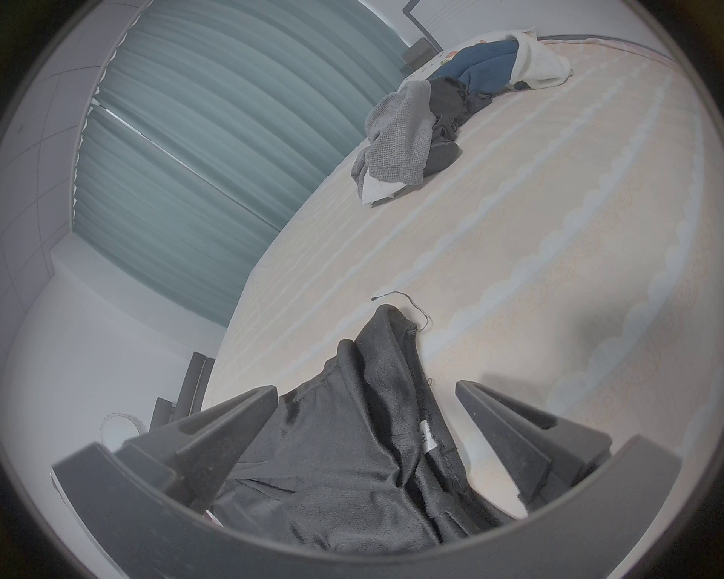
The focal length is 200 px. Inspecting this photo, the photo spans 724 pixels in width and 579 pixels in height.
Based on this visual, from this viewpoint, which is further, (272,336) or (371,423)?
(272,336)

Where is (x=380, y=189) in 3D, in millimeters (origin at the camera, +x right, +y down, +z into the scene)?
(30, -156, 284)

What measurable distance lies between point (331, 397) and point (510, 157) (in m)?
0.311

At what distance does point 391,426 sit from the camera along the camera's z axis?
0.111 metres

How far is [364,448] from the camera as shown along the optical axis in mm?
112

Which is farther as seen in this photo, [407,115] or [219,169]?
[219,169]

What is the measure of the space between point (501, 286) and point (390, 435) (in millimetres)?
125

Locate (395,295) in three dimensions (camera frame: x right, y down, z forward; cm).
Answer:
(3.3, 0.6, 19.0)

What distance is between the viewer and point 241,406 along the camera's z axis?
0.063m

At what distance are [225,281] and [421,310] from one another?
88.28 inches

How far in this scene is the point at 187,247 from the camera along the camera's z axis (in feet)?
4.827

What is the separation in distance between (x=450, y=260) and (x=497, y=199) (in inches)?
3.06

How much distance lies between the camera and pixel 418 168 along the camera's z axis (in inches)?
8.96

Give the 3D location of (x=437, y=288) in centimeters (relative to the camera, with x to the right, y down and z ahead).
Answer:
(6.5, -0.1, 15.8)

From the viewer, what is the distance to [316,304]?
0.302 metres

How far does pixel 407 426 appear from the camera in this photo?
10.6 cm

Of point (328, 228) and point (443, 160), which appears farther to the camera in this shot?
point (328, 228)

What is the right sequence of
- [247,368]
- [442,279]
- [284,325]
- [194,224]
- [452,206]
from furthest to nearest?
[194,224], [247,368], [284,325], [452,206], [442,279]

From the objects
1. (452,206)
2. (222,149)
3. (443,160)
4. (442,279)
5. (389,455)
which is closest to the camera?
(389,455)

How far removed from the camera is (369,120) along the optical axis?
279 millimetres

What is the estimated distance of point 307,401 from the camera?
183 millimetres

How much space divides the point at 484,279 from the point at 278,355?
32.1 centimetres

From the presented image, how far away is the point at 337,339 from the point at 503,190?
0.770 feet
